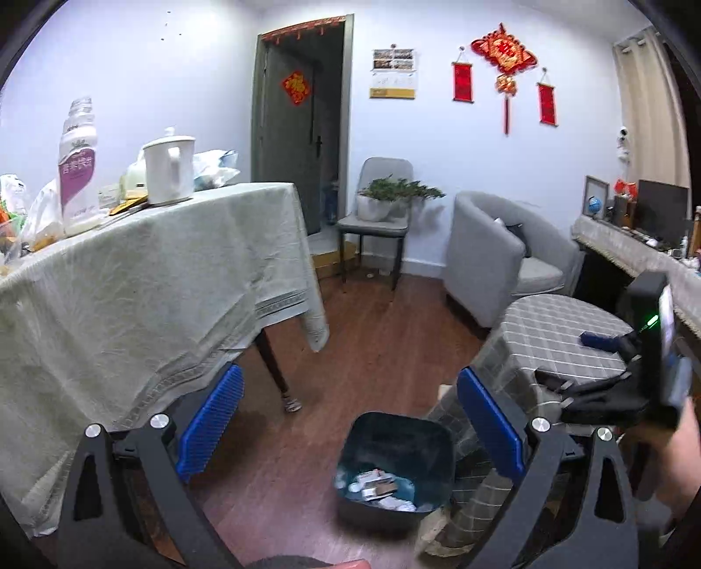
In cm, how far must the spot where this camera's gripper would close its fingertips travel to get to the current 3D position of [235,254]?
36.2

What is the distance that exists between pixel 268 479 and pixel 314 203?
2649mm

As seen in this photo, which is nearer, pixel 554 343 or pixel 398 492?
pixel 554 343

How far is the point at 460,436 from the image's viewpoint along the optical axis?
0.509 metres

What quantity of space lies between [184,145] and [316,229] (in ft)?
8.798

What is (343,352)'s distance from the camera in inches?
45.65

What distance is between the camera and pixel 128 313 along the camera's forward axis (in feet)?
0.842

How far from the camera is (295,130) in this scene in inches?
88.40

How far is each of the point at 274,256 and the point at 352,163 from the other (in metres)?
1.530

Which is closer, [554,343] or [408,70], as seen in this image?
[554,343]

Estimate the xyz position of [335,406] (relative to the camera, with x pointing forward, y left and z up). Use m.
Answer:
(0.886, 0.047, -0.409)

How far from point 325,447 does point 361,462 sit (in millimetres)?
146

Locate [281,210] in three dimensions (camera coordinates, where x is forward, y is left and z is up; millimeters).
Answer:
(514, 134, 160)

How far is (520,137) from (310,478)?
2.122m

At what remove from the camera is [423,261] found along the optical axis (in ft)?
6.300

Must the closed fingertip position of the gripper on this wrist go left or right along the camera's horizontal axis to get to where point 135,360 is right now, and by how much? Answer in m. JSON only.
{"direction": "left", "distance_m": 0.289}

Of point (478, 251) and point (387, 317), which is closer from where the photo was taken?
point (478, 251)

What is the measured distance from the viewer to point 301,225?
0.576 m

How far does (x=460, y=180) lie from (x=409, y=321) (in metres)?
1.018

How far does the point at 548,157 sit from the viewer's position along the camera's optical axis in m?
1.292

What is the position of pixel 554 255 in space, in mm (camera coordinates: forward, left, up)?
(1231, -1201, 203)

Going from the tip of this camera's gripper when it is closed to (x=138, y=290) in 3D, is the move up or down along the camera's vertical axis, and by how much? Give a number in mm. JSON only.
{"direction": "up", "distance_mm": 34}

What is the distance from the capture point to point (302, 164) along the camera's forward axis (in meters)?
2.492

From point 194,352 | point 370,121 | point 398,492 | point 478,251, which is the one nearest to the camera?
point 194,352

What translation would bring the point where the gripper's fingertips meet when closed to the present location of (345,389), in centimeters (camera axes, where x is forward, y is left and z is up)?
(82.9, 1.3, -33.7)

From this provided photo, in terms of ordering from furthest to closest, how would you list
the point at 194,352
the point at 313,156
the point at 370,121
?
the point at 313,156
the point at 370,121
the point at 194,352

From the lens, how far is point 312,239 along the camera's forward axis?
270.7 cm
